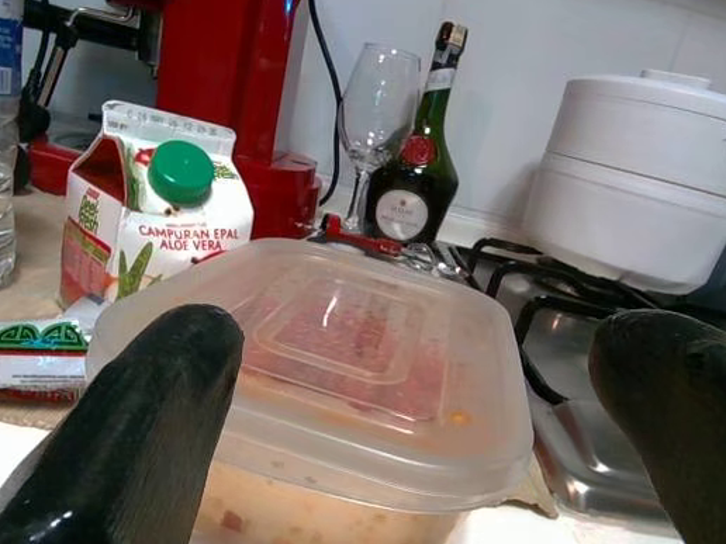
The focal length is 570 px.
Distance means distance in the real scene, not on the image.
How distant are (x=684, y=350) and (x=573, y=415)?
216 millimetres

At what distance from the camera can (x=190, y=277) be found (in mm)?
218

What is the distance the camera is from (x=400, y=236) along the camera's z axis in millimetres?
596

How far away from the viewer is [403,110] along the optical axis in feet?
1.903

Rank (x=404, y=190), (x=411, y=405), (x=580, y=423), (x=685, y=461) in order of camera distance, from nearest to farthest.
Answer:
1. (x=685, y=461)
2. (x=411, y=405)
3. (x=580, y=423)
4. (x=404, y=190)

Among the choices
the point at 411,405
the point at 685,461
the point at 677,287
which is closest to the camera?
the point at 685,461

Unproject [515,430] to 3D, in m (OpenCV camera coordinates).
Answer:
(0.044, 0.046, 0.164)

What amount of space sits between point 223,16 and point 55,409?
35.9 cm

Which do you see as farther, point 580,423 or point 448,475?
point 580,423

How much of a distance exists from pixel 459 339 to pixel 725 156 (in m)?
0.368

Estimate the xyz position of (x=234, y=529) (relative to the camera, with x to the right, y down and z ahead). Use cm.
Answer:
(-3.9, 7.9, 17.2)

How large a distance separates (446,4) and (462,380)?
564mm

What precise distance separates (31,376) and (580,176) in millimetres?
452

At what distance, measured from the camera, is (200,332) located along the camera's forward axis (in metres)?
0.085

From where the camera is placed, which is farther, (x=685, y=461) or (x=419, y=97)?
(x=419, y=97)

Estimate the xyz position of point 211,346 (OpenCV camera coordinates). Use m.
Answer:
(-0.022, 0.011, 0.084)

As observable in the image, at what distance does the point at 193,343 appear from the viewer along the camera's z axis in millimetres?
81

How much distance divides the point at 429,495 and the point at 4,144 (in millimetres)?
257

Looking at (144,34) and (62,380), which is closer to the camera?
(62,380)

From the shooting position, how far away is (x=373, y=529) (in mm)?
167

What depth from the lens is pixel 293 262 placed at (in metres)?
0.280

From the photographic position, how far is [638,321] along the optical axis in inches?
3.54

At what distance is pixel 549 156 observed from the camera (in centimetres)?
54.7
